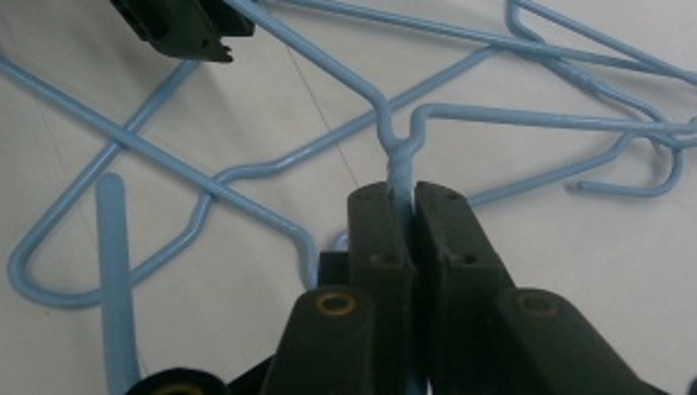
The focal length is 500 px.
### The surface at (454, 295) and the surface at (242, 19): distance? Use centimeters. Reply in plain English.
It comes to 12 centimetres.

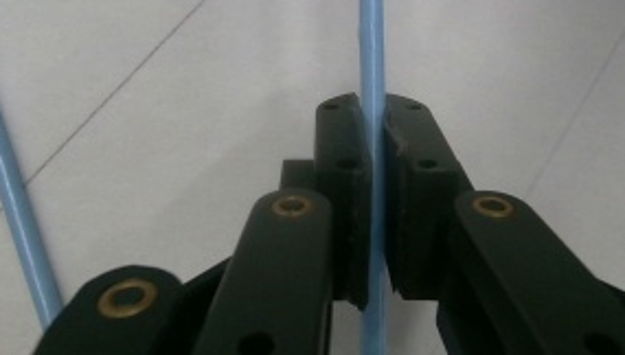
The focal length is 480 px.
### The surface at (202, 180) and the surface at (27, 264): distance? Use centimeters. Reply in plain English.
It comes to 4 centimetres.

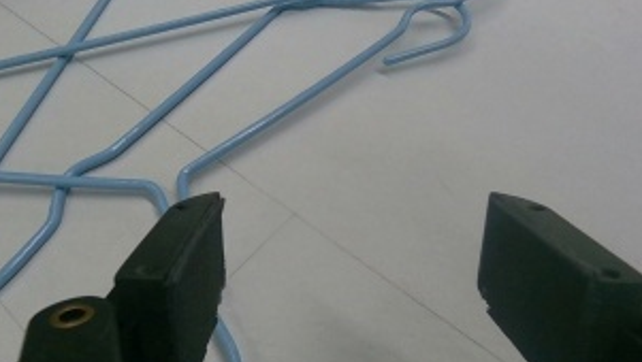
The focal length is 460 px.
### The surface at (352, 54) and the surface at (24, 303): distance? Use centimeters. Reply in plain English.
It comes to 18 centimetres.

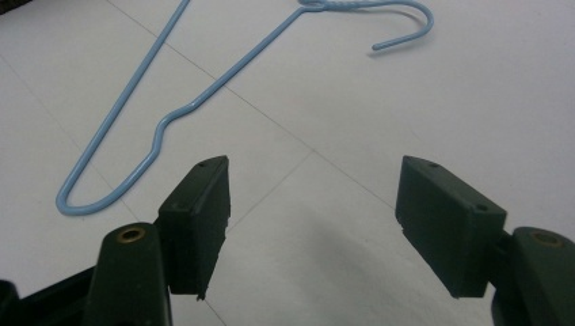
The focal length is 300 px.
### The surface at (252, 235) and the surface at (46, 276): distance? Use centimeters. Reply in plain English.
It comes to 10 centimetres.

